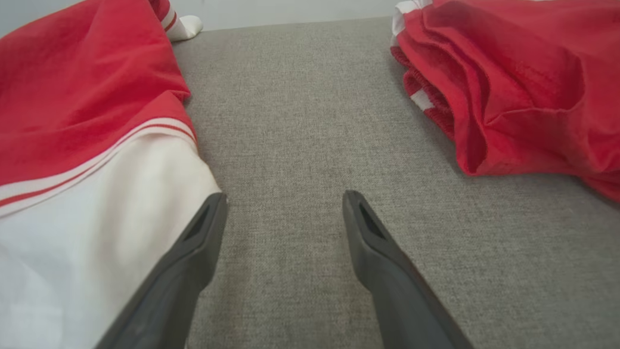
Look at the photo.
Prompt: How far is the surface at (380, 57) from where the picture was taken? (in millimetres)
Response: The surface at (380, 57) sits about 240mm away.

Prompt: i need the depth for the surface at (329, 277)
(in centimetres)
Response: 11.7cm from the camera.

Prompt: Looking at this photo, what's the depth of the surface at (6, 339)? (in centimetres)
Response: I'd estimate 9.8cm.

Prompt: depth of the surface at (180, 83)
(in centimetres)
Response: The camera is 19.5cm from the surface at (180, 83).

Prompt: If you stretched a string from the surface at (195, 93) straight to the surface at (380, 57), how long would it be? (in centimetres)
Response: About 14.6cm apart.

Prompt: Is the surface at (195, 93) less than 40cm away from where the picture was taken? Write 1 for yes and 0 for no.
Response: 1

